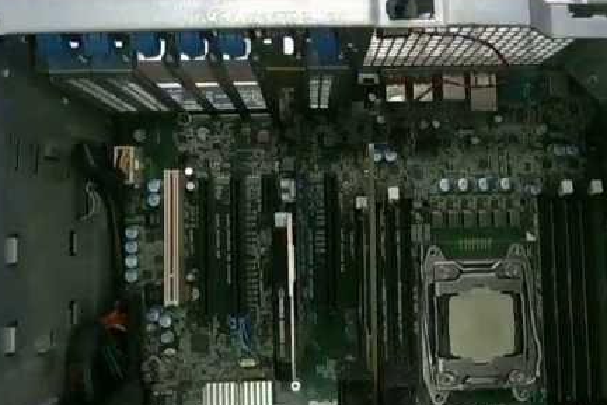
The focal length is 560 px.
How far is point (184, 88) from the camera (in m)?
0.304
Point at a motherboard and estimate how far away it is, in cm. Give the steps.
Location: (332, 261)
Edge pixels: (125, 281), (541, 245)
Size in pixels = √((541 − 125)² + (281 − 245)²) = 418 px
Actual size ≈ 27.4 cm
Depth = focal length × actual size ÷ size in pixels = 560 × 27.4 ÷ 418 = 36.7 cm
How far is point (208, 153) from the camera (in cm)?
36.8
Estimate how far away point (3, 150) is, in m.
0.235
